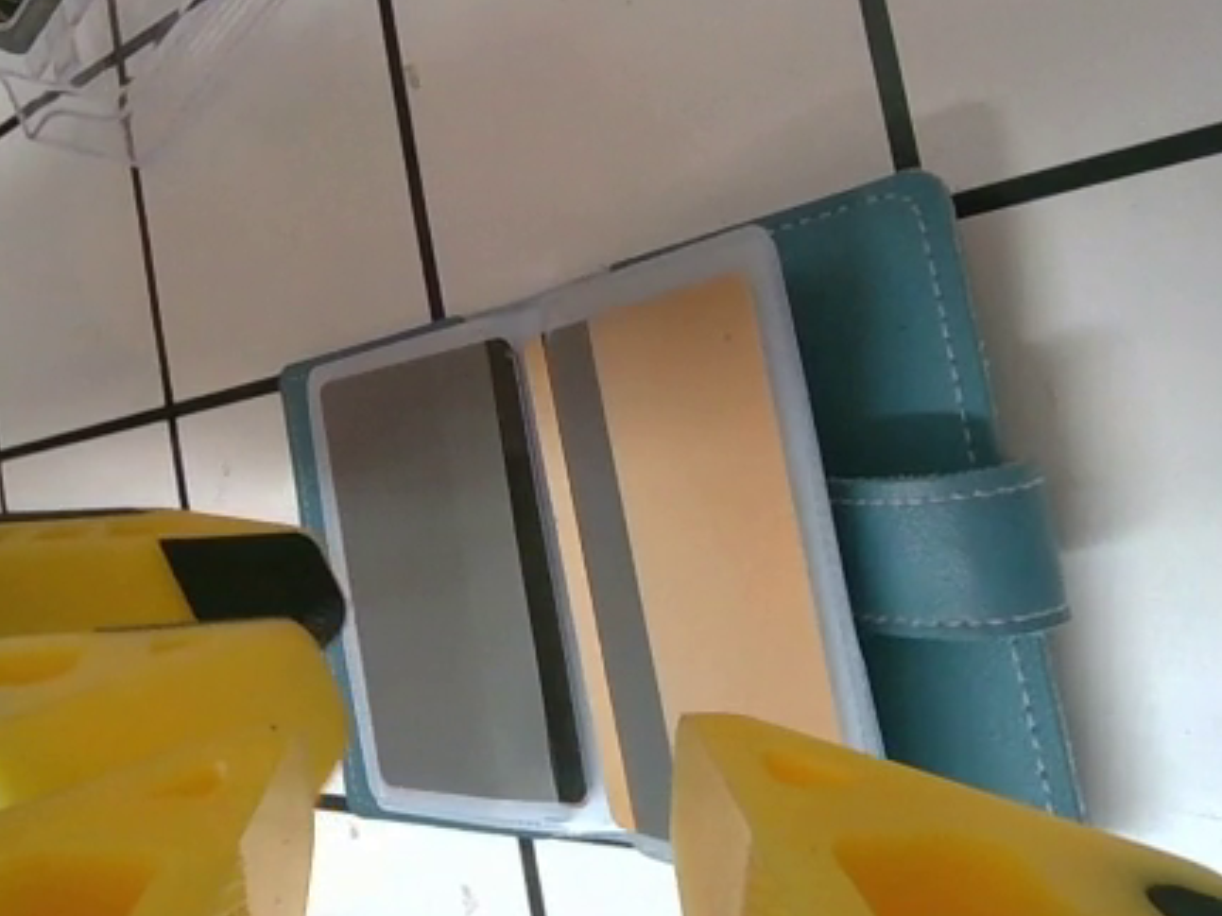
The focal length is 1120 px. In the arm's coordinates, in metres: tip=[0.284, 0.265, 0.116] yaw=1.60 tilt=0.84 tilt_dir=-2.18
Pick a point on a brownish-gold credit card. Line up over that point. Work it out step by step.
Brownish-gold credit card: at (707, 506)
Going straight down, the gripper lands at: (885, 603)
Offset right in the picture ≈ -0.024 m
Offset up in the picture ≈ 0.013 m
Picture right, in the arm's axes = (cos(yaw), sin(yaw)) = (cos(1.60), sin(1.60)) = (-0.029, 1.000)
Picture up, in the arm's axes = (-sin(yaw), cos(yaw)) = (-1.000, -0.029)
Move = offset right × picture right + offset up × picture up = -0.024 × (-0.029, 1.000) + 0.013 × (-1.000, -0.029) = (-0.012, -0.024) m
Target = tip + move = (0.284, 0.265) + (-0.012, -0.024) = (0.272, 0.241) m
Distance to move = √((-0.012)² + (-0.024)²) = 0.027 m
Lined up before the move (within 0.02 m)? 0.027 ≥ 0.02, so no
